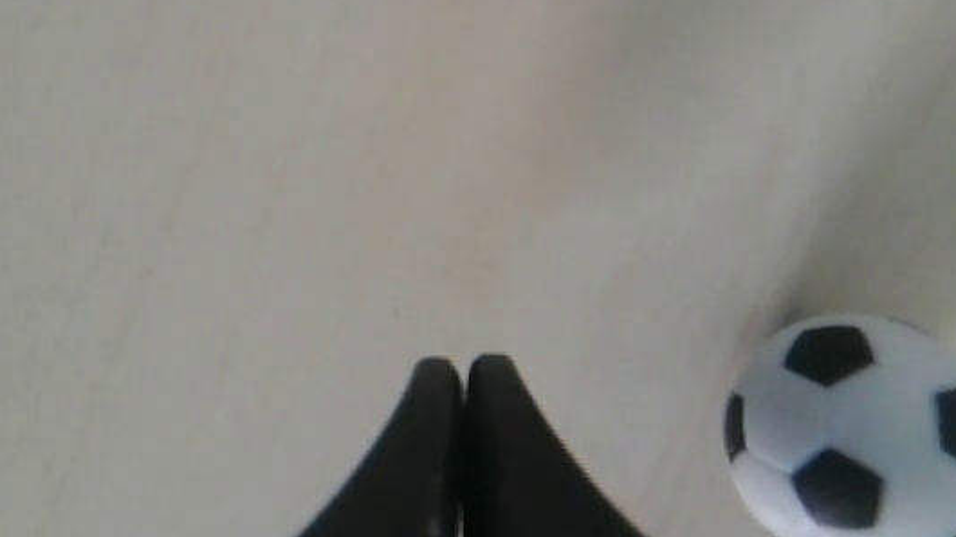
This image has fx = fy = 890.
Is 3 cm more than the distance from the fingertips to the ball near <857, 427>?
no

